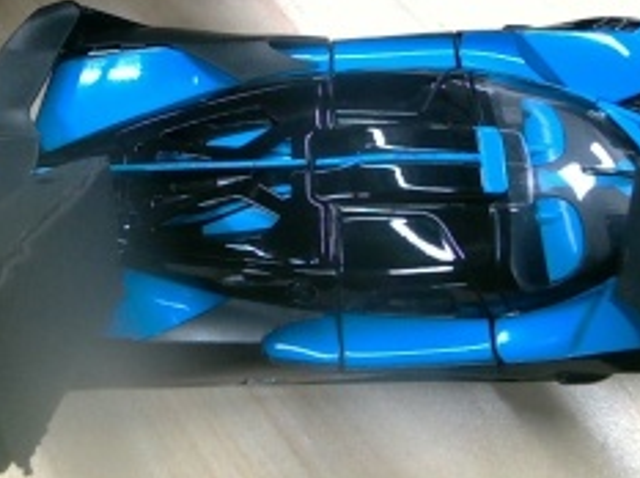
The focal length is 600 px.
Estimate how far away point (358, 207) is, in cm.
9.4
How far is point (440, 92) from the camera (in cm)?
10.5
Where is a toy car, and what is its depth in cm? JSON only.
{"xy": [374, 185], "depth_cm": 9.4}
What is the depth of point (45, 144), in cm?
10.5
